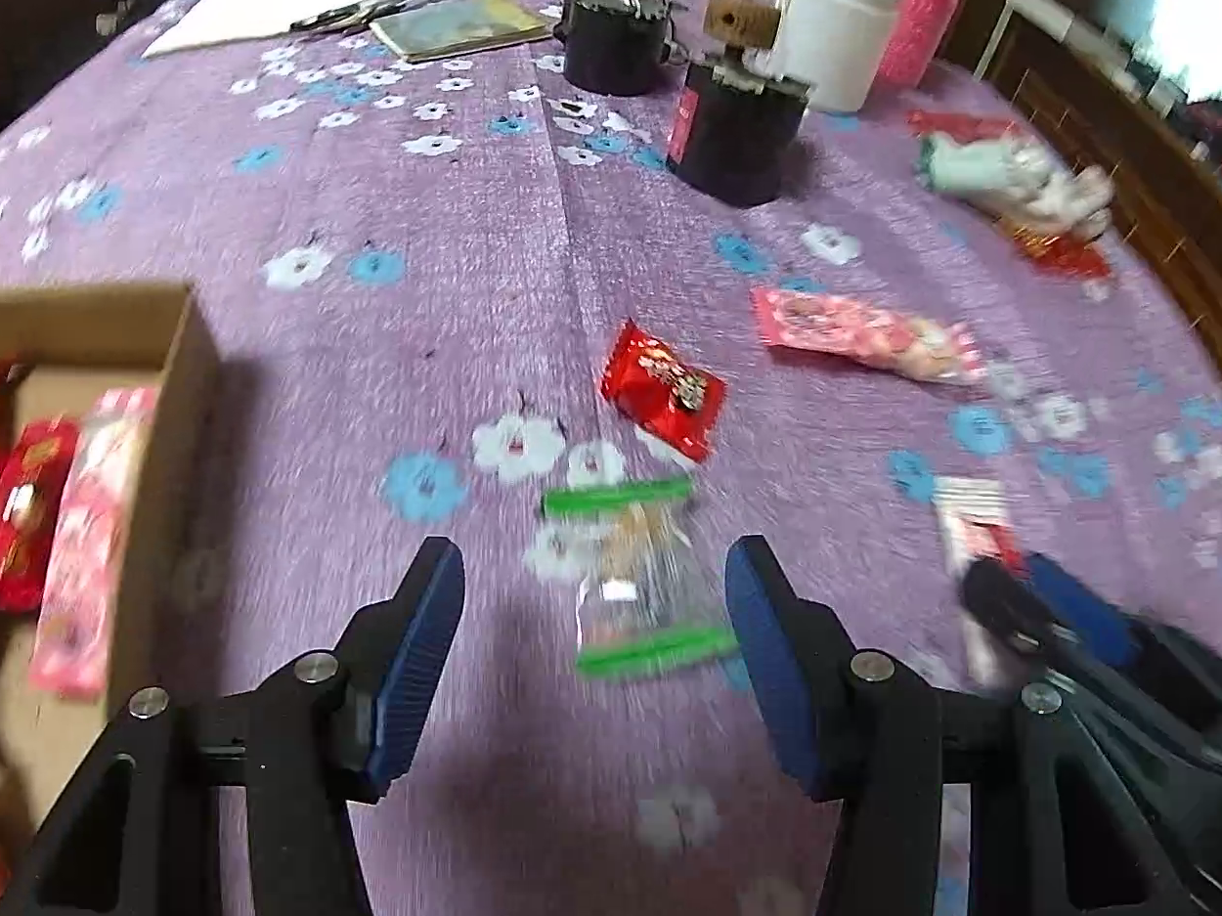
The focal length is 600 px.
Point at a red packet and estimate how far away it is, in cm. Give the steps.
Position in the image: (662, 387)
Opposite edges: (608, 357), (714, 425)
Apparent size = sqrt((714 - 608)**2 + (425 - 357)**2) = 126 px
True size ~ 4.0 cm
Distance from the camera = focal length * true size / apparent size = 600 * 4.0 / 126 = 19.0 cm
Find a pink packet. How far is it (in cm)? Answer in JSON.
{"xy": [868, 332], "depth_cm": 20.4}
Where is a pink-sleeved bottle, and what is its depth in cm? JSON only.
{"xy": [917, 6], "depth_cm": 34.6}
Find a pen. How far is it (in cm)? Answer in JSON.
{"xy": [370, 11], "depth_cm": 34.5}
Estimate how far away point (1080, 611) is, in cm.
13.2
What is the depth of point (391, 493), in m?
0.158
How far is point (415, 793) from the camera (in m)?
0.113
